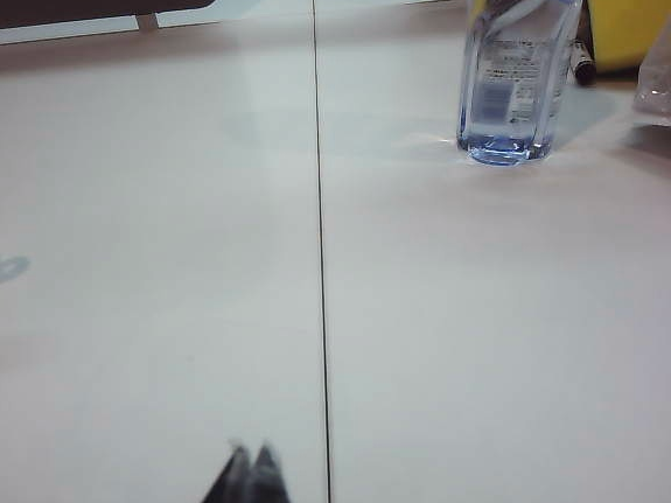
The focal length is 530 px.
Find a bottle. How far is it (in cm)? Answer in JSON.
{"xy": [524, 13], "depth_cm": 30.0}
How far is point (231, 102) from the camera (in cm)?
46.8
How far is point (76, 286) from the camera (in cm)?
30.0
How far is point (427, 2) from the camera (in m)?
0.62
